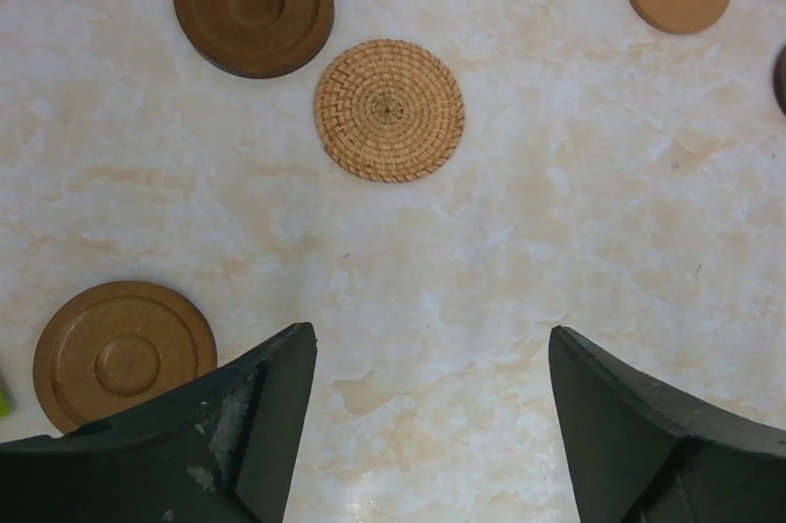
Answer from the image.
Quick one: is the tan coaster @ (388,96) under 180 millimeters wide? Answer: Yes
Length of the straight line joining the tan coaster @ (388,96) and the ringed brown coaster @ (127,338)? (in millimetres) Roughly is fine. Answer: 241
